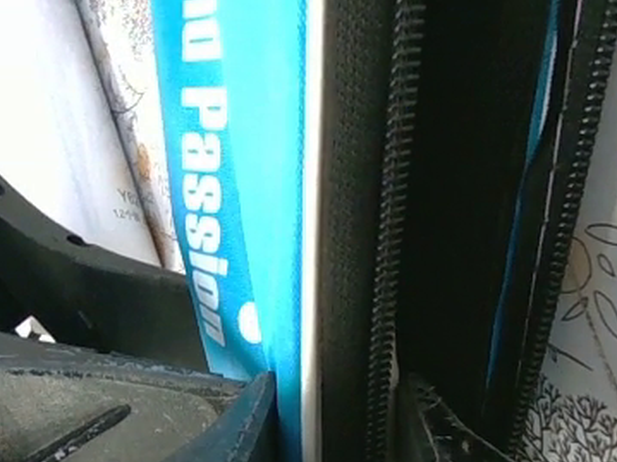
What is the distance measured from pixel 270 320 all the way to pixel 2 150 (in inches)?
9.83

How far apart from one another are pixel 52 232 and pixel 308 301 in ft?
0.47

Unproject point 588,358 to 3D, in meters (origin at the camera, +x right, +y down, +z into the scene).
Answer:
(0.052, 0.023, 0.120)

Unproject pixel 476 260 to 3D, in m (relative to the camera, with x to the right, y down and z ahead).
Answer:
(0.033, 0.006, 0.129)

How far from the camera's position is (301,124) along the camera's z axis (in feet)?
0.35

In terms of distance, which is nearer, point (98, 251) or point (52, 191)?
point (98, 251)

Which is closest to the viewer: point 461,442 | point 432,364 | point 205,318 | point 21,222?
point 461,442

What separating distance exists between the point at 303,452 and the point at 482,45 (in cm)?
7.9

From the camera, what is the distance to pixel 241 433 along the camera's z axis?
10.3cm

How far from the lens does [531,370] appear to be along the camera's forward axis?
131mm

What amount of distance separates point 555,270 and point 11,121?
29.2 cm

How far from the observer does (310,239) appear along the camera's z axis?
0.355ft

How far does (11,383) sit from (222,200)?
2.61 inches

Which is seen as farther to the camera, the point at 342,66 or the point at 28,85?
the point at 28,85

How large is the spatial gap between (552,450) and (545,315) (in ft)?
0.10

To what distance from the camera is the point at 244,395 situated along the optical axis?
12.5cm

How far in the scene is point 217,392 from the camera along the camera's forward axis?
15.2cm

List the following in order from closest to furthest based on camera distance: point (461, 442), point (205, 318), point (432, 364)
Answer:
point (461, 442)
point (432, 364)
point (205, 318)

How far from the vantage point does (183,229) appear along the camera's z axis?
6.95 inches

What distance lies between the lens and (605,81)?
0.11 meters

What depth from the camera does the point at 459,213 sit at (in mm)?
130

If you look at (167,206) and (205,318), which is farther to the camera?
(167,206)

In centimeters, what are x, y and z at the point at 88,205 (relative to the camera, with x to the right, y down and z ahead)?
(-10.1, -1.1, 31.9)
